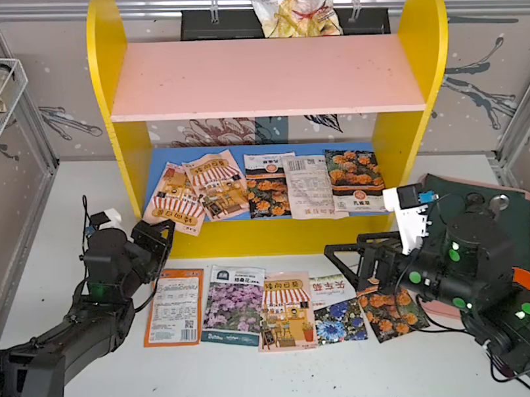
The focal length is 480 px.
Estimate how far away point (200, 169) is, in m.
1.002
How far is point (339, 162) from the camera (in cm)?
102.0
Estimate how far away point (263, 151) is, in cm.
104.1
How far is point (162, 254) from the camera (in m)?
0.802
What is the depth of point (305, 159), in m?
1.022
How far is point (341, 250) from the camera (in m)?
0.653
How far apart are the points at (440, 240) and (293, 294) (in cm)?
35.9
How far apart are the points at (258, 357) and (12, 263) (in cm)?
61.7
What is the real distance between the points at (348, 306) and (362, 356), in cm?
9.9
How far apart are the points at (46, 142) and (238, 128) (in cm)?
49.6
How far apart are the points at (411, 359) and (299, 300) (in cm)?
23.7
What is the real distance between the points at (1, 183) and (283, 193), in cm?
64.0
